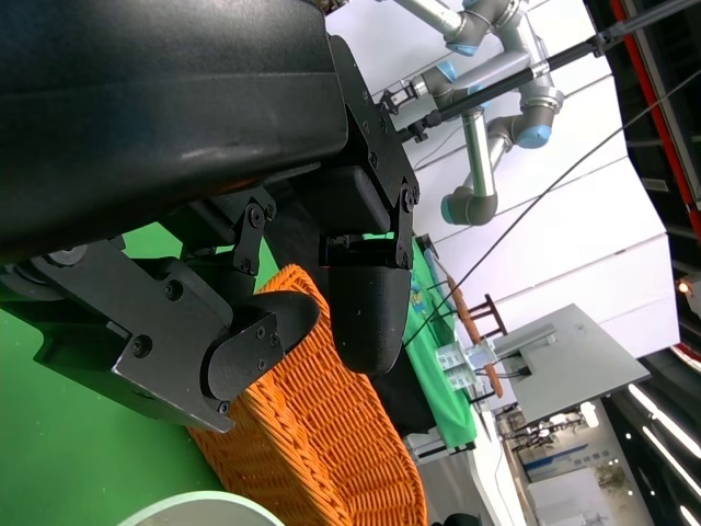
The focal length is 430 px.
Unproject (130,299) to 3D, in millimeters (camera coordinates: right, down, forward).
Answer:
(-49, 8, 91)

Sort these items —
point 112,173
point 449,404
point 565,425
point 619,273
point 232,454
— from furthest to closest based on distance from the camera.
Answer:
point 565,425 → point 619,273 → point 449,404 → point 232,454 → point 112,173

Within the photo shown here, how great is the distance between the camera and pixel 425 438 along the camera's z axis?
971 mm

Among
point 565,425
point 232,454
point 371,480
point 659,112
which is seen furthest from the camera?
point 565,425

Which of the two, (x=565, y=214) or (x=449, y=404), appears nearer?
(x=449, y=404)

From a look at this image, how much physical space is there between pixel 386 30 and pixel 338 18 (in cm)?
19.4

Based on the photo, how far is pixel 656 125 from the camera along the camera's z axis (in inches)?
138.38

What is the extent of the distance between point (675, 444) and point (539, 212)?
4.722 m

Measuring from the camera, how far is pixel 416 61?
1721 millimetres

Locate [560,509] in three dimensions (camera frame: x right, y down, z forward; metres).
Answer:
(2.339, 2.828, 4.883)

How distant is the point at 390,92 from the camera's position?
4.493ft

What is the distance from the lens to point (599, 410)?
4615 mm

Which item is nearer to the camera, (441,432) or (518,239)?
(441,432)

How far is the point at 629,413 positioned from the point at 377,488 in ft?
18.312

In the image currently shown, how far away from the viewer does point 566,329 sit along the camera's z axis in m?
1.468

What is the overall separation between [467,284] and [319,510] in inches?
70.94

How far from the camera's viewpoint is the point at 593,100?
5.688 ft

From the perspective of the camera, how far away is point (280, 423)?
265 millimetres

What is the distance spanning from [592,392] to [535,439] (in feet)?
13.516

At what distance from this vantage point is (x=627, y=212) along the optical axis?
1851mm

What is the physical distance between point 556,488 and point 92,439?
581.6 centimetres

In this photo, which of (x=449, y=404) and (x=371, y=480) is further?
(x=449, y=404)

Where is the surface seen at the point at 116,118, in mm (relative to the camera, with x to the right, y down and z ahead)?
(-35, -21, 61)
